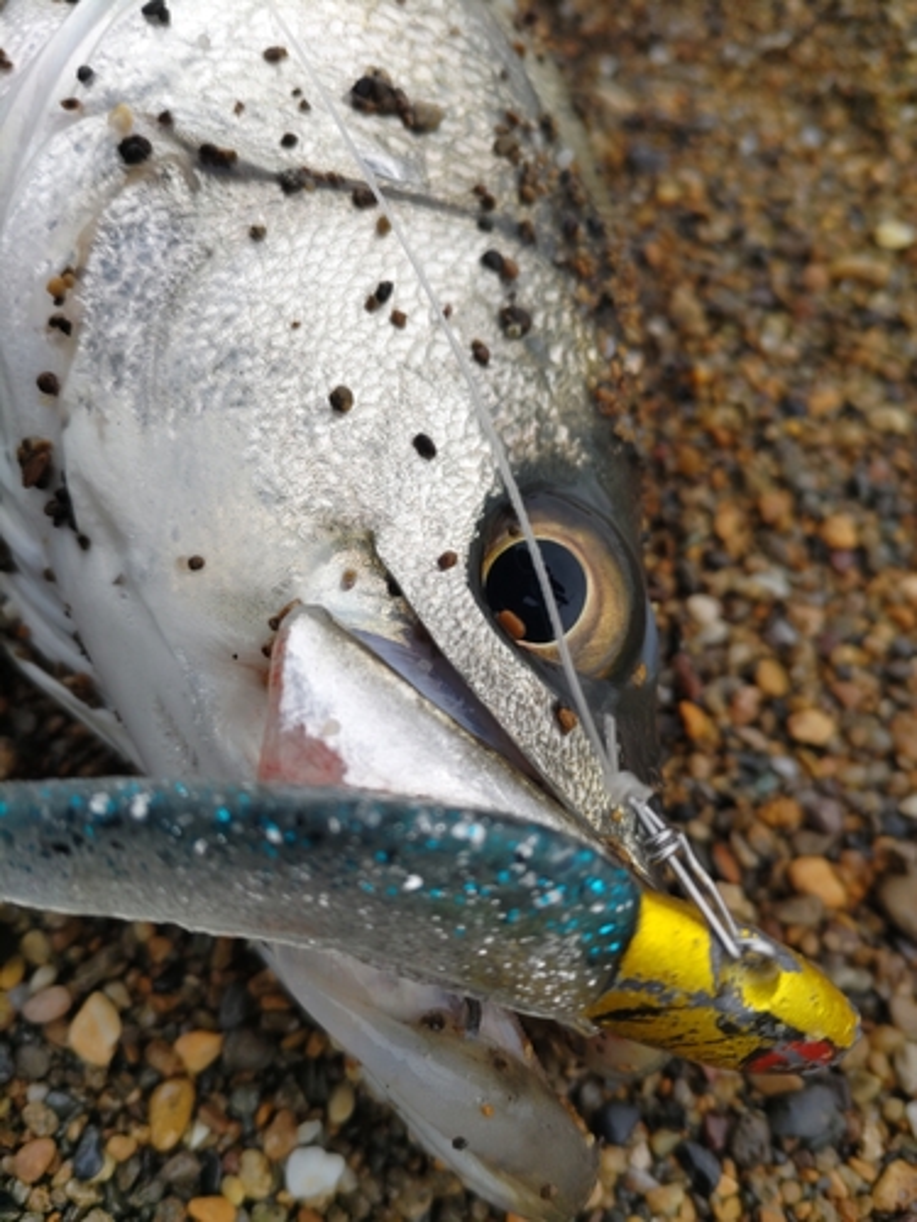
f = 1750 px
Input: Which one is closer up, the pebble near <808, 1118> or the yellow jig head?
A) the yellow jig head
B) the pebble
Output: A) the yellow jig head
Input: longest dimension the yellow jig head
A) 2.6 in
B) 5.6 in
C) 1.2 in
Output: C) 1.2 in
Input: What's the spatial distance between the pebble near <808, 1118> and the brown pebble near <96, 1030>?
A) 36.2 in
B) 18.1 in
C) 4.5 in
D) 9.1 in
Output: C) 4.5 in
Input: open gripper how much for the pebble near <808, 1118>?
Output: 0.4 in
Input: Tell me how wide the brown pebble near <96, 1030> is.
Output: 0.3 in
Input: Estimate the yellow jig head's real width, not how big it looks in the image.
Output: 0.7 in
Input: Estimate the actual length of the brown pebble near <96, 1030>.
Output: 0.4 in
